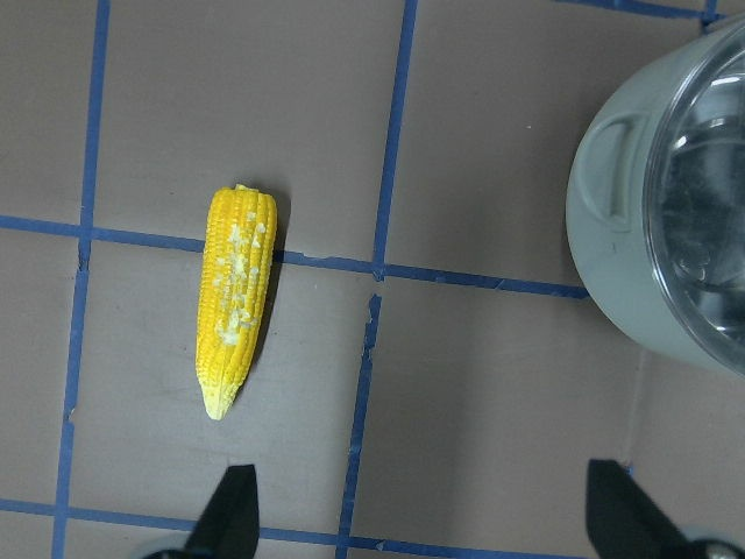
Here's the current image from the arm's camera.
the lid alignment move from the gripper axis - 228 millimeters to the right; 88 millimeters up
fingertip plane to the corn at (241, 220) - 241 millimeters
the corn left-right relation to gripper - Left
Image-frame vertical shift to point the gripper at the corn - Up
